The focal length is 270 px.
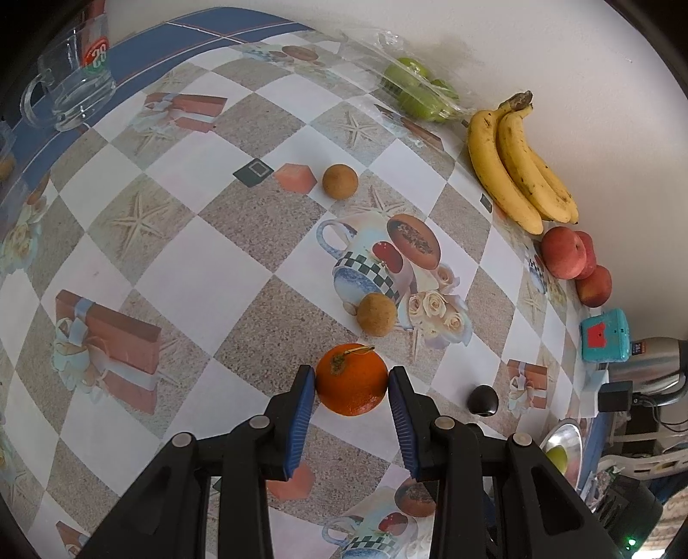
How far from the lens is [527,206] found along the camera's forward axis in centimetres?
24.7

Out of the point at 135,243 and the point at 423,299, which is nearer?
the point at 135,243

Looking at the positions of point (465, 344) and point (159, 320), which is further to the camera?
point (465, 344)

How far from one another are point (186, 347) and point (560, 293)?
43.4cm

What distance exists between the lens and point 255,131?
168mm

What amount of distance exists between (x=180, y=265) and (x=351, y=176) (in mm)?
126

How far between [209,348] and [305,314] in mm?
60

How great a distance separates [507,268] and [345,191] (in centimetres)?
18.7

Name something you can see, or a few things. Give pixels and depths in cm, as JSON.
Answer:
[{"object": "worktop", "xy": [193, 275], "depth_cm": 13.5}, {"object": "round orange tangerine", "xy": [351, 379], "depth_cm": 11.5}]

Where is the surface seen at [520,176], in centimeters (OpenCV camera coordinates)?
(19.7, -14.5, 23.1)

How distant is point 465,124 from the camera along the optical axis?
0.301 m

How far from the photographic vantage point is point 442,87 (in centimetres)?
22.5

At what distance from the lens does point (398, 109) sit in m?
0.245

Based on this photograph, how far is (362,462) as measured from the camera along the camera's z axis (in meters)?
0.147

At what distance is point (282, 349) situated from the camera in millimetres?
146

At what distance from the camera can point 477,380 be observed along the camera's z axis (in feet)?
0.642

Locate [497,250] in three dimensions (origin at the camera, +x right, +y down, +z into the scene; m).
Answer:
(0.154, -0.054, 0.239)
